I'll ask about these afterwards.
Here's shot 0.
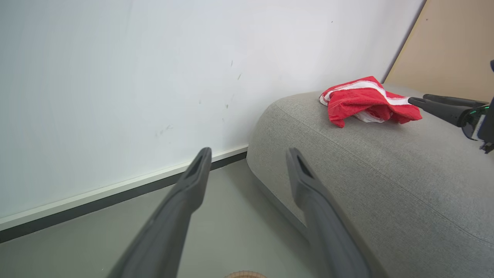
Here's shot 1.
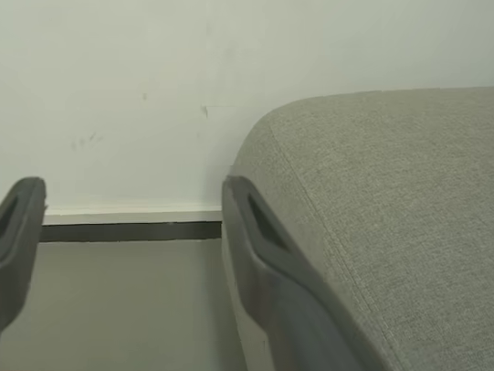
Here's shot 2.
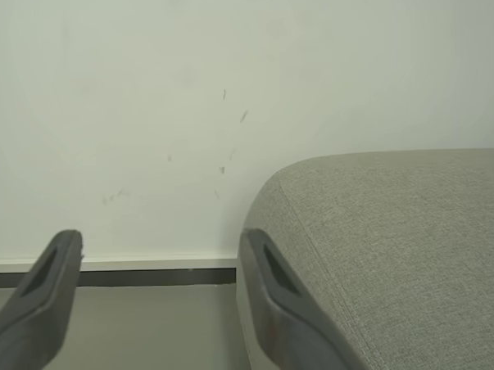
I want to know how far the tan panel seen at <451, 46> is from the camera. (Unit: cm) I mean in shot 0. Looks like 87.4 centimeters.
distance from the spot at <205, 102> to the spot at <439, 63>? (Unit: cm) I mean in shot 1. 34.0 centimeters
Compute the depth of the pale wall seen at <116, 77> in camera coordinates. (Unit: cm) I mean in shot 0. Its depth is about 35.6 centimeters.
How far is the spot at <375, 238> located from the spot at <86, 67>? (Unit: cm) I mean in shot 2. Approximately 46.6 centimeters.
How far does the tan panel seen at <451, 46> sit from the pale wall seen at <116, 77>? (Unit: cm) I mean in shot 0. Somewhere around 145.1 centimeters.
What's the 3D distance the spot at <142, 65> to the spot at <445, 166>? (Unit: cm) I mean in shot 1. 40.7 centimeters or so.
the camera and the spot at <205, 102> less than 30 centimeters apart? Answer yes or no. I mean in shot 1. No
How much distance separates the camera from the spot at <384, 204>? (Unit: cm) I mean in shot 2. I'd estimate 42.0 centimeters.
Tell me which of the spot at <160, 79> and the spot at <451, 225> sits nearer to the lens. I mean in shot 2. The spot at <451, 225>, I think.
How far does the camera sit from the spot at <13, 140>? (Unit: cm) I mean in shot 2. It's roughly 60.2 centimeters from the lens.
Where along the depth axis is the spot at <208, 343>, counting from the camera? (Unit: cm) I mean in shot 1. 63.0 centimeters.
